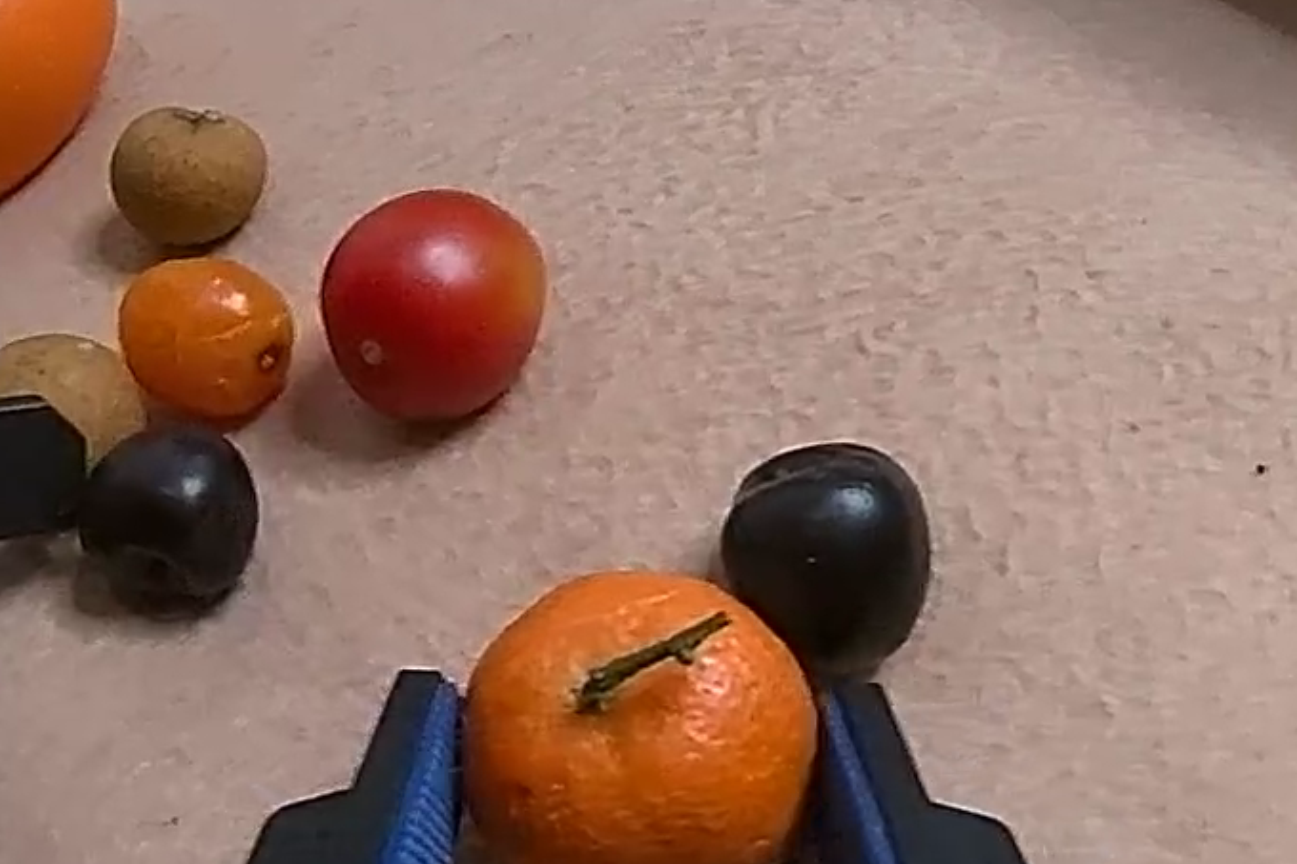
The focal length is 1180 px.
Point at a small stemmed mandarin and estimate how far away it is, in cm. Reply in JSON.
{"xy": [641, 748], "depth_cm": 10.4}
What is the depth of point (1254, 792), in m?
0.118
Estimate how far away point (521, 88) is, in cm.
20.9
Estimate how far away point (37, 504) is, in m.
0.142
